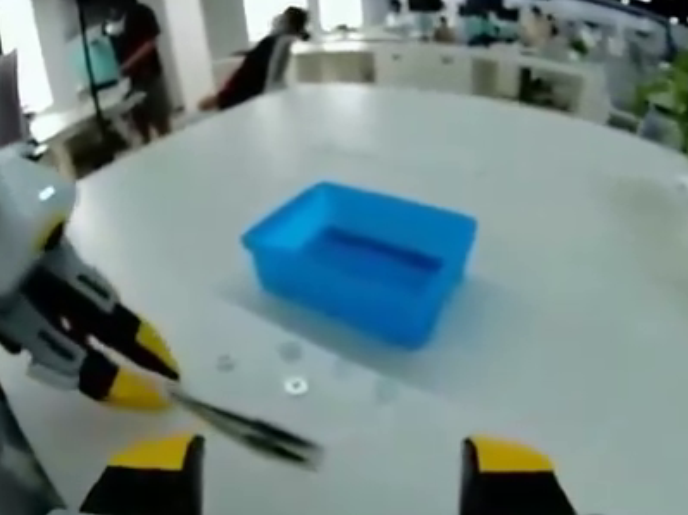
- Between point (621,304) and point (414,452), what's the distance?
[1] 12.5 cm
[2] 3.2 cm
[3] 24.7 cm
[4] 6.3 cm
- 3
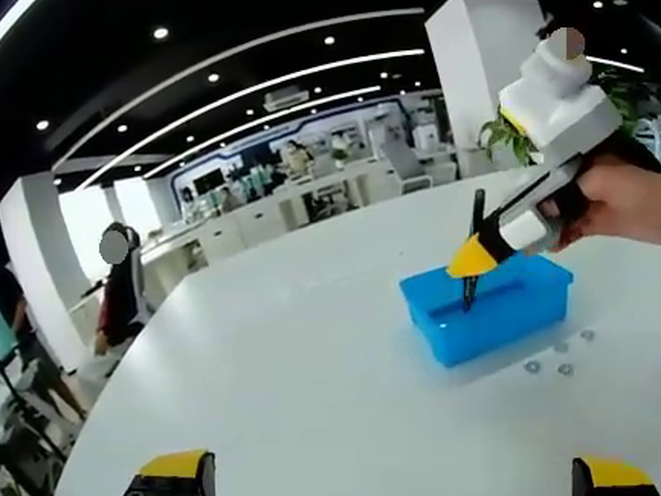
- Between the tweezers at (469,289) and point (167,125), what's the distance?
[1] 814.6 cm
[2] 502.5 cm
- 2
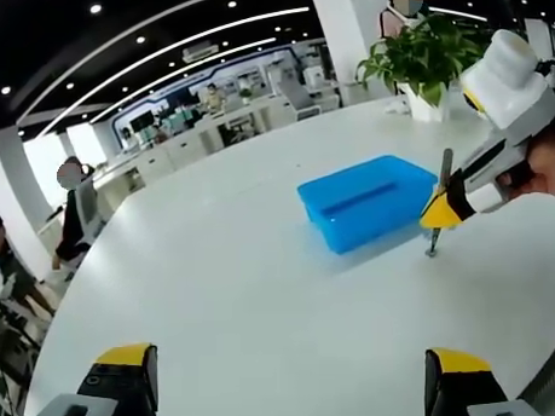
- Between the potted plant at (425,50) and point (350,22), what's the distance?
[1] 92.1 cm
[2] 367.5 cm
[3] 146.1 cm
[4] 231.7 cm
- 4
